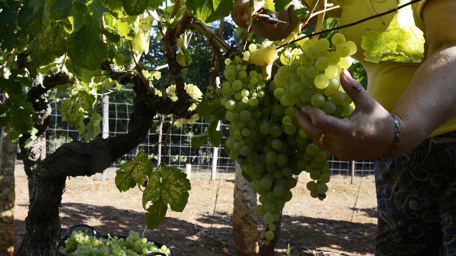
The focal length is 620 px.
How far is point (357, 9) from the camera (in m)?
1.14
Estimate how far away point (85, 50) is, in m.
1.12
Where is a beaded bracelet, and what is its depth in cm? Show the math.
Location: (396, 137)
Opposite edges: (392, 156), (396, 117)
Apparent size = sqrt((396 - 392)^2 + (156 - 117)^2) = 39 px
Physical size: about 6.1 cm
Depth = focal length * physical size / apparent size = 620 * 6.1 / 39 = 97.0 cm
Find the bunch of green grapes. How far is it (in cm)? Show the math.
Location: (277, 120)
Opposite edges: (264, 242), (306, 40)
Apparent size = sqrt((306 - 264)^2 + (242 - 40)^2) = 206 px
Physical size: about 34.0 cm
Depth = focal length * physical size / apparent size = 620 * 34.0 / 206 = 102.3 cm
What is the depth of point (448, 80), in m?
0.99
